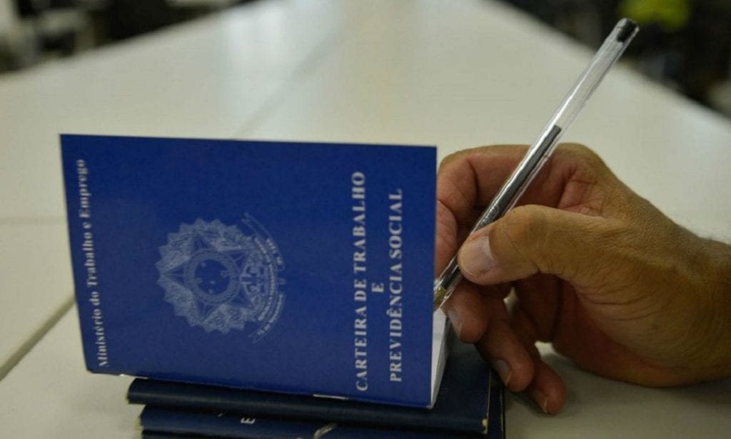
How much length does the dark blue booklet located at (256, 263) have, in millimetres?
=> 127 millimetres
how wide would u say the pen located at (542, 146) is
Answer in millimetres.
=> 8 millimetres
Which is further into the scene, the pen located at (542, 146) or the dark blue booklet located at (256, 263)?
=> the pen
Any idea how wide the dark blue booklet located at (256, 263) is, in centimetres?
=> 8.5 centimetres
